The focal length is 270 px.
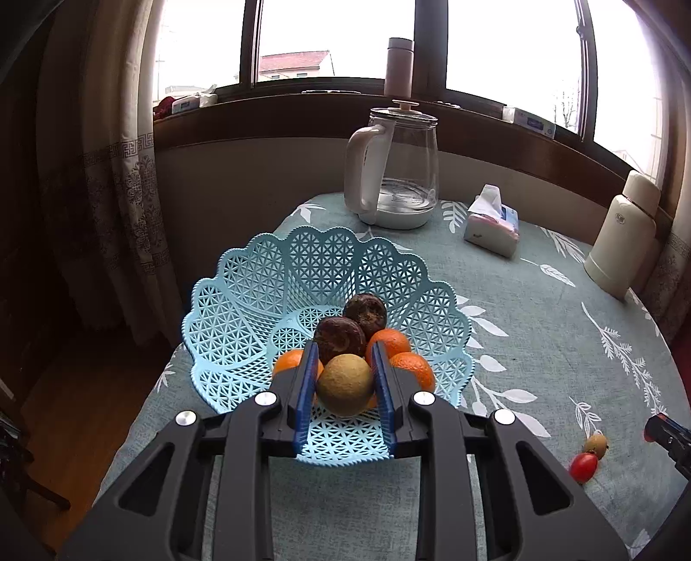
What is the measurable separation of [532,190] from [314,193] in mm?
575

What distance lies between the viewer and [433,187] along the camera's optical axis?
1.347ft

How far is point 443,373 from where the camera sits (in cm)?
17.9

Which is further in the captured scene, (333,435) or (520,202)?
(520,202)

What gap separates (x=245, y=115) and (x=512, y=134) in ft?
2.202

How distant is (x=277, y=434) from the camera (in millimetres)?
65

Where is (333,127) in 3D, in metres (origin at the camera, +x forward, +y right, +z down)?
(0.555, -0.023, -0.368)

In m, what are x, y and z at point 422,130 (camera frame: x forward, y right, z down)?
(0.343, 0.121, -0.231)

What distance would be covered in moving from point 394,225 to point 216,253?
2.160 ft

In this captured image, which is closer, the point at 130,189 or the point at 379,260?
the point at 379,260

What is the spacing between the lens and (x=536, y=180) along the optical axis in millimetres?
505

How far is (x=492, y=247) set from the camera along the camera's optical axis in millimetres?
381

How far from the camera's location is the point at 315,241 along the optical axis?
26.5 centimetres

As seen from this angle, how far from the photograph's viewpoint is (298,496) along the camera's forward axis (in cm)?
12.5

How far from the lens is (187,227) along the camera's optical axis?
79.5cm

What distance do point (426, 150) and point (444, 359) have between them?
327 mm

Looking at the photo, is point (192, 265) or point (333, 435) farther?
point (192, 265)
